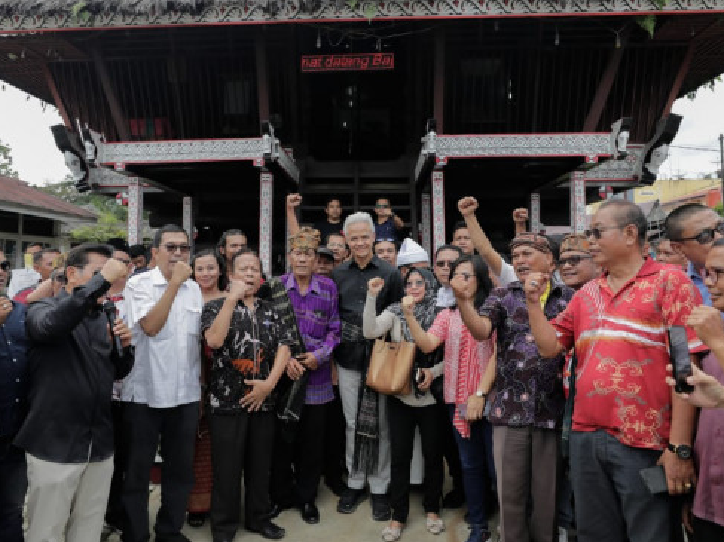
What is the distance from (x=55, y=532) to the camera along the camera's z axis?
251cm

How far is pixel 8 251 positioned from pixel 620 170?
1710 cm

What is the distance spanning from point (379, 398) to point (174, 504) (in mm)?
1527

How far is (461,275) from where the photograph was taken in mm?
2827

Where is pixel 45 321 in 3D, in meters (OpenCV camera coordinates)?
(-1.57, 0.25, 2.39)

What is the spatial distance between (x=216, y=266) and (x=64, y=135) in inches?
259

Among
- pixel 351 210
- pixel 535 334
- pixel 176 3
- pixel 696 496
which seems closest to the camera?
pixel 696 496

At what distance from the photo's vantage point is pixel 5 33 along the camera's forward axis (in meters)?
6.19

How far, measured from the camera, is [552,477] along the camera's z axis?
2.83 metres

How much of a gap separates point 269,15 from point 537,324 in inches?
216

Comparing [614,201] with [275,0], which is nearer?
[614,201]

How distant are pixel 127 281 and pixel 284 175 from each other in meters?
5.17

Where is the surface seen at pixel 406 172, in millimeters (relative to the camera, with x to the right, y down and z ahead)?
(845, -1885, 9238)

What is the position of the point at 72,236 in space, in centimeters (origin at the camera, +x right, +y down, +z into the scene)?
(-1143, -137, 1886)

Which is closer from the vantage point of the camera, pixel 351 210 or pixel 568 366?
pixel 568 366

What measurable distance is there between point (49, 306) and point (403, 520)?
2608mm

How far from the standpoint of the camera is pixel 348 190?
9.22 m

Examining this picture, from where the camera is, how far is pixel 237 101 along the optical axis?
8.41 m

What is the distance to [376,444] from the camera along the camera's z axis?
3.67 metres

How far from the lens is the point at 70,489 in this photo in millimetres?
2524

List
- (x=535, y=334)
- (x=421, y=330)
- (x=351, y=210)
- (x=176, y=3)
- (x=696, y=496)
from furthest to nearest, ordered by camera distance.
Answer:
(x=351, y=210) → (x=176, y=3) → (x=421, y=330) → (x=535, y=334) → (x=696, y=496)

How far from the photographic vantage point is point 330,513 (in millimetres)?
3703

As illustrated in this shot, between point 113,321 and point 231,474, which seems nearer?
point 113,321
